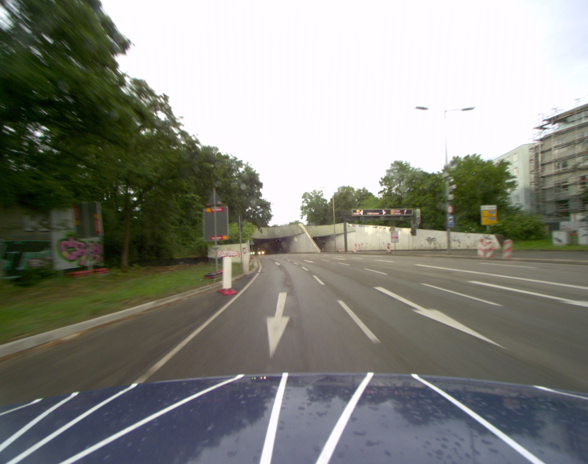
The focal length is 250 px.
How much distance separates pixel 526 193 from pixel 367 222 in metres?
28.9

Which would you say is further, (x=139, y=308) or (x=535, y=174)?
(x=535, y=174)

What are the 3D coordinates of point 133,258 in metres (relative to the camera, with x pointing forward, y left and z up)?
(18.25, 11.99, -2.00)

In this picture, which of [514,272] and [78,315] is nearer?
[78,315]

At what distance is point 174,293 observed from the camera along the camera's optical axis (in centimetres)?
834

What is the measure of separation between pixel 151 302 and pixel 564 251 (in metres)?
31.1

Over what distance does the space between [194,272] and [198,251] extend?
286 inches

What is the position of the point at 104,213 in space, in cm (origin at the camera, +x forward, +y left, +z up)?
(1691, 1301, 124)

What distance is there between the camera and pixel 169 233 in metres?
19.8

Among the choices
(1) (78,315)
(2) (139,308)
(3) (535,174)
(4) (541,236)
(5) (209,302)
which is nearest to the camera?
(1) (78,315)

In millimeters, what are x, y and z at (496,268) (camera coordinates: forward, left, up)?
(11307, -8859, -1652)

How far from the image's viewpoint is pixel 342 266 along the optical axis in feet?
53.4

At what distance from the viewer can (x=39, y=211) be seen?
1321 centimetres

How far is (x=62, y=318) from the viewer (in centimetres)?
538

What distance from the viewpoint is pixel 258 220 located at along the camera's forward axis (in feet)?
197

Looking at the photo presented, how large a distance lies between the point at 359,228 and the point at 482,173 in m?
29.6

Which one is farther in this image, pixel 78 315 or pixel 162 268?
pixel 162 268

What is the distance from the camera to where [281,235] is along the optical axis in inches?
3034

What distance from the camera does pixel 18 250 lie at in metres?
12.6

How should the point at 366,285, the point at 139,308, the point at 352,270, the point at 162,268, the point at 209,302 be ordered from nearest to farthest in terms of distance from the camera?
the point at 139,308
the point at 209,302
the point at 366,285
the point at 352,270
the point at 162,268

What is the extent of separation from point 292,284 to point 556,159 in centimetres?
5295

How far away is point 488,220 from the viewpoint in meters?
32.2

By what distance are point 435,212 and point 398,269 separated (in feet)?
118
